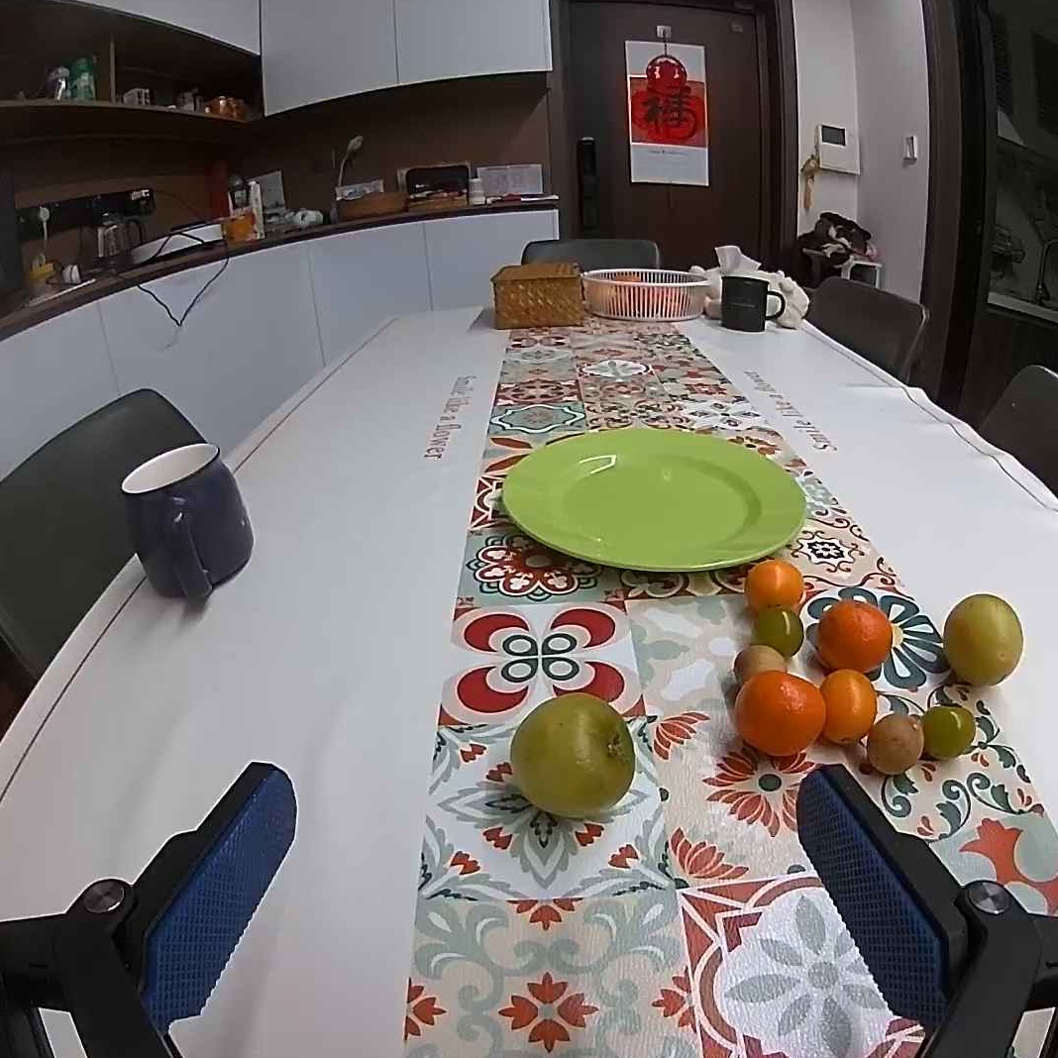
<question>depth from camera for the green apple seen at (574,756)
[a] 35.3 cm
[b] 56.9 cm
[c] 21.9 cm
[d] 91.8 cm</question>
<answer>c</answer>
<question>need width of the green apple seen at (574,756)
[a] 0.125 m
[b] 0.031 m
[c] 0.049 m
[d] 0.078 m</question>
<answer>c</answer>
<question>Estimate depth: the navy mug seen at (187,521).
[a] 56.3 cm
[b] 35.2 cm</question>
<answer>b</answer>
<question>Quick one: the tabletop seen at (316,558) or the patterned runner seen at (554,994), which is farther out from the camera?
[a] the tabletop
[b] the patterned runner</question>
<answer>a</answer>
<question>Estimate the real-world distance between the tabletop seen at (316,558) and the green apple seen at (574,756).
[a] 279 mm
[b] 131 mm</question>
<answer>a</answer>
